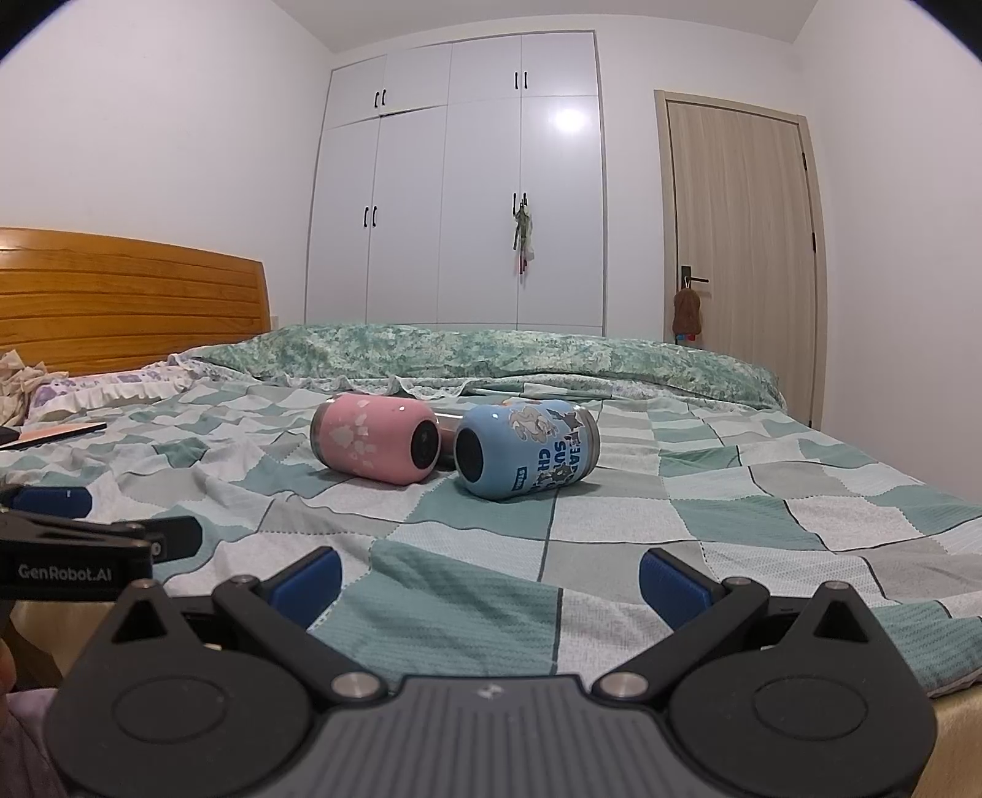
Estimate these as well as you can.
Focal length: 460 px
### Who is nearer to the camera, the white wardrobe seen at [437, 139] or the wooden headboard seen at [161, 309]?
wooden headboard

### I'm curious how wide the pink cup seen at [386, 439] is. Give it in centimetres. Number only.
7.8

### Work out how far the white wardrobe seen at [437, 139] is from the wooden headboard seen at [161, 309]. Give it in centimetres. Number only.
168.8

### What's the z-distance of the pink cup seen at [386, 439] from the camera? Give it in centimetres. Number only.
39.6

